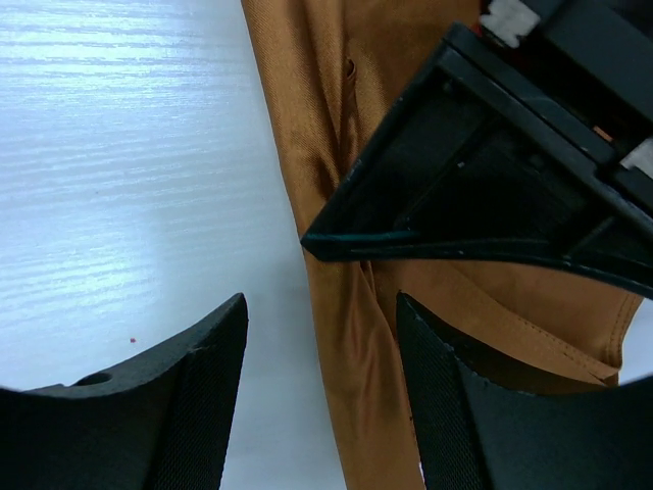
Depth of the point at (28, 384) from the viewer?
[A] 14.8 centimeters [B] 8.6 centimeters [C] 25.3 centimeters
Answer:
[A] 14.8 centimeters
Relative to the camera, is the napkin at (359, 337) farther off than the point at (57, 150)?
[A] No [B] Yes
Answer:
[B] Yes
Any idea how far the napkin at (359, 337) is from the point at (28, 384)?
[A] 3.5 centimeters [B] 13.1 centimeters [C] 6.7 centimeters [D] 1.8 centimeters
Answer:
[B] 13.1 centimeters
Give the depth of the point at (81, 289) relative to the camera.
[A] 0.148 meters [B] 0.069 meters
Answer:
[A] 0.148 meters
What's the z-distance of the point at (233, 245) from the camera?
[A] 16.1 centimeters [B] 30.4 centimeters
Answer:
[A] 16.1 centimeters
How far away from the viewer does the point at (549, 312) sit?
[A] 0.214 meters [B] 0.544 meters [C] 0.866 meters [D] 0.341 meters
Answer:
[A] 0.214 meters
